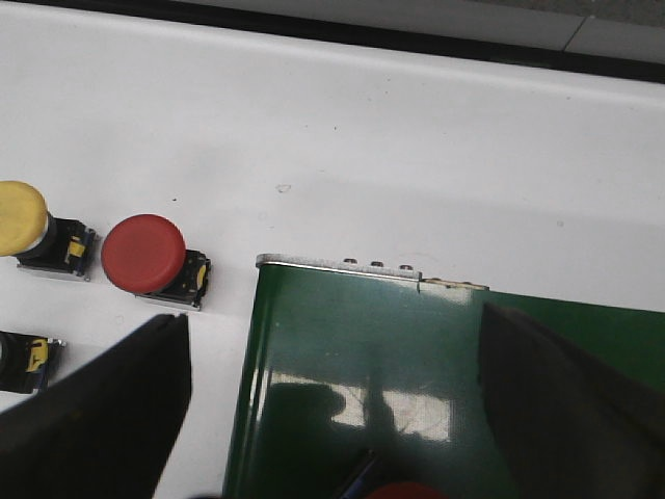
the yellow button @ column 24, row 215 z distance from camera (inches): 9.6
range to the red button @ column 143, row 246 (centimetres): 24.1
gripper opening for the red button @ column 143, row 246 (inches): 1.5
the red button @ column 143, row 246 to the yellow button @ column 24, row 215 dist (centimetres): 5.9
